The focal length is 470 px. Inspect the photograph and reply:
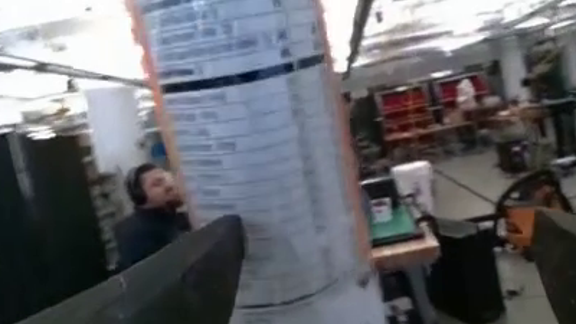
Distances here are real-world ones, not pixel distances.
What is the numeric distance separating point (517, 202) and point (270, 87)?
162.50 inches

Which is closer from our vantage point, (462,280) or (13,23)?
(462,280)

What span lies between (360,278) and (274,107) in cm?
5.3

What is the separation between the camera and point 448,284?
282.6cm

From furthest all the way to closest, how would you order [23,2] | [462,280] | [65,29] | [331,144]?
[65,29], [23,2], [462,280], [331,144]

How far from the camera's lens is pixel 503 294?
9.614ft

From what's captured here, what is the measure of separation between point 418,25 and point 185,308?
5549 mm

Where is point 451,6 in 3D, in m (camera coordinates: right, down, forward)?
(1.844, -1.752, 5.072)

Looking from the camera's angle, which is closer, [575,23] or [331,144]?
[331,144]

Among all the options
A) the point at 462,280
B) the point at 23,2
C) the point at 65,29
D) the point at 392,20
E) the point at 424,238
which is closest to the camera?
the point at 424,238

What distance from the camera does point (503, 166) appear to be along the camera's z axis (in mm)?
5124

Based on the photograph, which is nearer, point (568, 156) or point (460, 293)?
point (460, 293)

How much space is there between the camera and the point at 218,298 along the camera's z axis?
0.093m

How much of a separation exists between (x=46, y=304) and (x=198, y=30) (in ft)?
1.959

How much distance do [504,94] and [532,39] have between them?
669mm

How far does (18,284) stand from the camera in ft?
1.885

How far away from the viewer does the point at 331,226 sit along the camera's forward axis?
4.77 inches

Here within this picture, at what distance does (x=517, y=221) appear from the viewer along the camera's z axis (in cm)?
368.0

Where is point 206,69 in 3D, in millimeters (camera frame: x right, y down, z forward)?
(-19, -22, 114)

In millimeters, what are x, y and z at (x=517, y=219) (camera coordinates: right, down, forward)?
(1900, 476, 3680)

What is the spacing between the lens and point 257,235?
118 millimetres

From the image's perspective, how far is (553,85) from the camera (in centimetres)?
484.0

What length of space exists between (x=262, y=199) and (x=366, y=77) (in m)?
5.490
